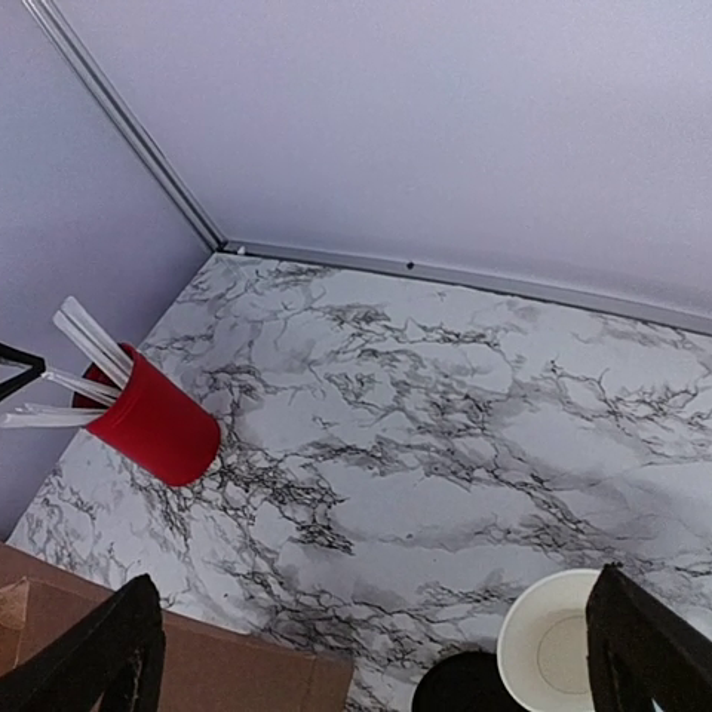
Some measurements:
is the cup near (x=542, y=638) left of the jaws No.
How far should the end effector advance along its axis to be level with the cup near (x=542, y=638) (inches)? 3.8 inches.
